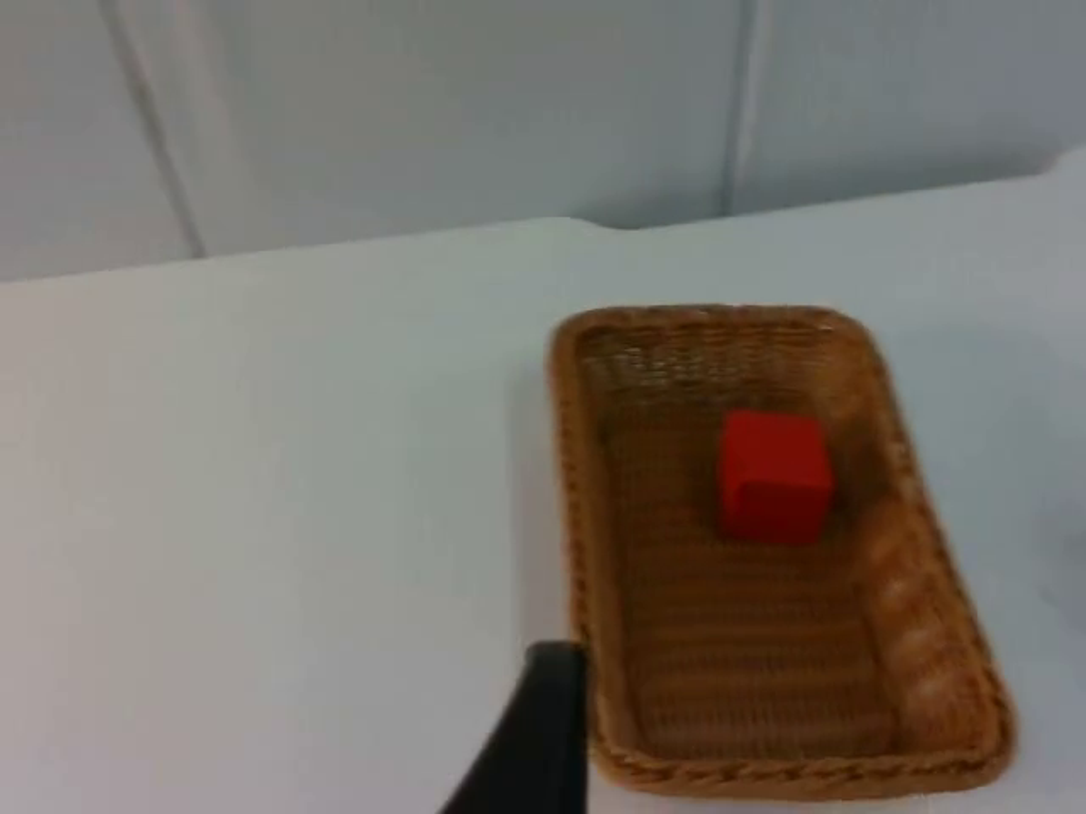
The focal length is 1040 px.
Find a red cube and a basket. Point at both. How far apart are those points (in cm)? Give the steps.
Red cube: pixel (774, 462), depth ≈ 54.1 cm
Basket: pixel (823, 670), depth ≈ 52.2 cm
Gap across the image ≈ 10.5 cm
Depth gap = 54.1 - 52.2 = 1.9 cm
Distance = √(gap across the image² + depth gap²) = √(10.5² + 1.9²) = 10.7 cm
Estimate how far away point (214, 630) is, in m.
0.552
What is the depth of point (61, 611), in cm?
56.1
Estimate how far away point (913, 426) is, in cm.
65.0
